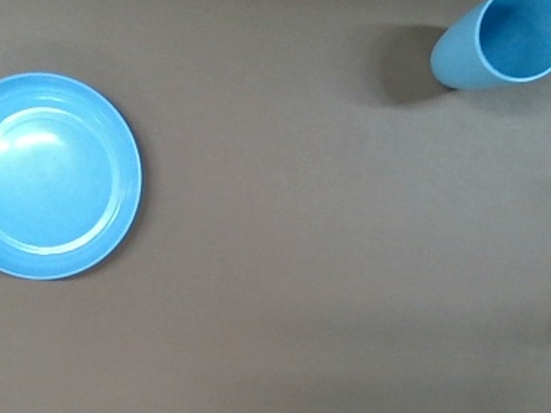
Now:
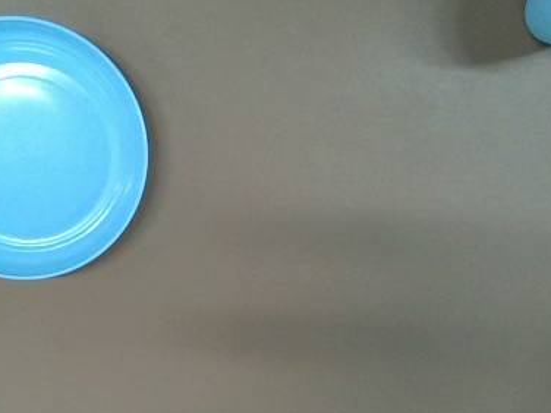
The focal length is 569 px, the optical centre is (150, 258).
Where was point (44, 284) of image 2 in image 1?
[58, 286]
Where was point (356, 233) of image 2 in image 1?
[313, 239]
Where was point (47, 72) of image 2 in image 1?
[62, 115]
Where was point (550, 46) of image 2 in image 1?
[454, 89]
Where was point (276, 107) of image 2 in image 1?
[242, 139]
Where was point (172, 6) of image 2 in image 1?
[158, 64]
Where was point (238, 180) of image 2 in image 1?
[214, 198]
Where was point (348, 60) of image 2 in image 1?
[297, 102]
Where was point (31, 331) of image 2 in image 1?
[47, 327]
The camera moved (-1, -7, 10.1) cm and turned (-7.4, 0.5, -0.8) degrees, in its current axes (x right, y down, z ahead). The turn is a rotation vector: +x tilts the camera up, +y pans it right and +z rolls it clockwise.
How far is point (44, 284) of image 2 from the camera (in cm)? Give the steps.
Same point in image 1: (58, 286)
Lens distortion: small
Corrected for the turn = (58, 286) rotated by (7.4, -0.5, 0.8) degrees = (53, 211)
Parallax in y = 211 − 284 = -73 px
Pixels from centre = 211 − 258 = -47 px
Depth = (focal length × move down − pixels from centre × move ahead) / parallax = (569 × (-7) − (-47) × 10.1) / (-73) = (-3983 − (-474.7)) / (-73) = -3508.3 / (-73) = 48.1 cm
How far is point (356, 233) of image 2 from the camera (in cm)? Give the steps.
Same point in image 1: (313, 239)
Lens distortion: small
Corrected for the turn = (313, 239) rotated by (7.4, -0.5, 0.8) degrees = (310, 167)
Parallax in y = 167 − 233 = -66 px
Pixels from centre = 167 − 258 = -91 px
Depth = (focal length × move down − pixels from centre × move ahead) / parallax = (569 × (-7) − (-91) × 10.1) / (-66) = (-3983 − (-919.1)) / (-66) = -3063.9 / (-66) = 46.4 cm
